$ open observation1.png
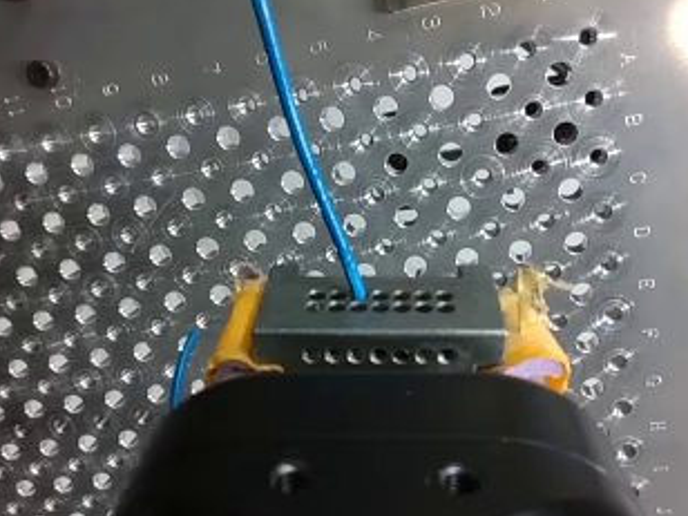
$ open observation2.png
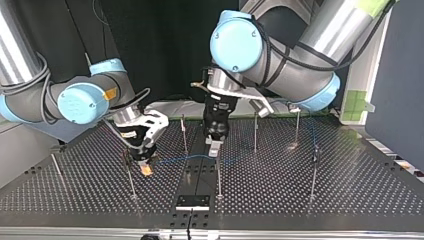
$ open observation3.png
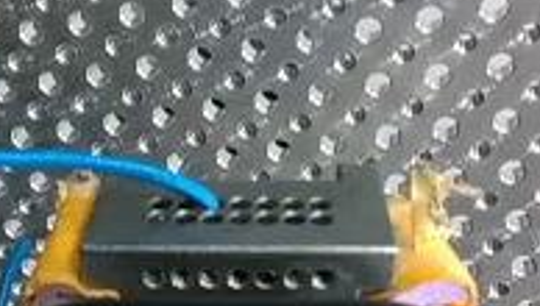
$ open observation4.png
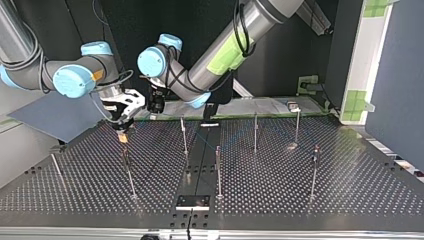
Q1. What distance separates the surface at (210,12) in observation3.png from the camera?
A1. About 28.9 centimetres.

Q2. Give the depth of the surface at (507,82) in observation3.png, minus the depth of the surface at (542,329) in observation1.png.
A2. 16.4 centimetres.

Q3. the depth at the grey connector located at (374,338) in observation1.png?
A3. About 11.2 centimetres.

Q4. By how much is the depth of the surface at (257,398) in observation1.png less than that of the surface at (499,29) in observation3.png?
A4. 18.9 centimetres.

